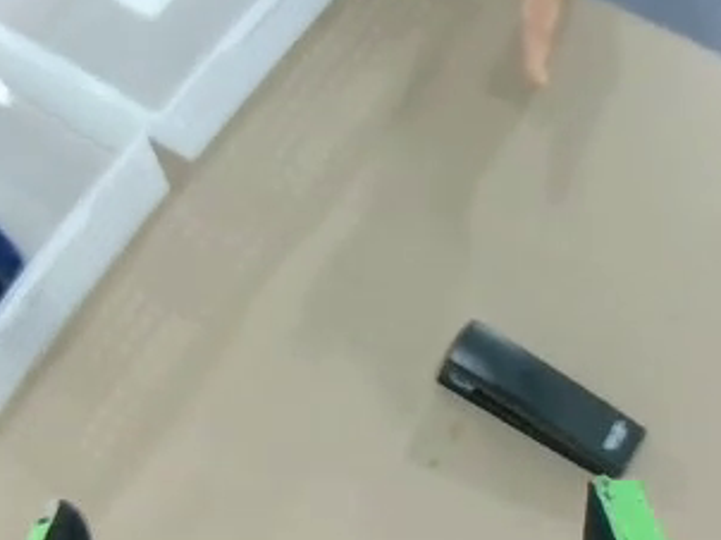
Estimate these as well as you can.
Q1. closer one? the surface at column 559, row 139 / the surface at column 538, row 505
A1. the surface at column 538, row 505

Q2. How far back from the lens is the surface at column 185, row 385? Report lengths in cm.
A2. around 51.3cm

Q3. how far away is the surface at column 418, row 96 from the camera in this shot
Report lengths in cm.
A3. around 56.7cm

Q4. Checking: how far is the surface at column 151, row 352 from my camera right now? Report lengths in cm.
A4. around 52.5cm

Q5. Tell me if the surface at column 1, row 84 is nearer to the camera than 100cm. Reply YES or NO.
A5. YES

